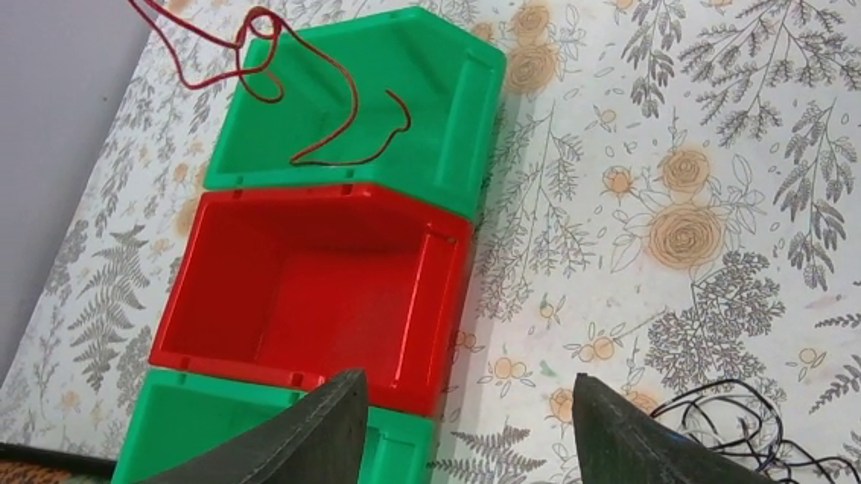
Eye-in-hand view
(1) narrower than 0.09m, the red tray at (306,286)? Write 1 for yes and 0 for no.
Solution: 0
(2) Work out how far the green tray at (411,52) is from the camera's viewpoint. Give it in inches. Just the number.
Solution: 15.5
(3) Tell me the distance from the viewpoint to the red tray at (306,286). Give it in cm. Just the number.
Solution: 43.8
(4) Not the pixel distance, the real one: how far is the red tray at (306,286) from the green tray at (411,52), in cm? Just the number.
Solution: 17.9
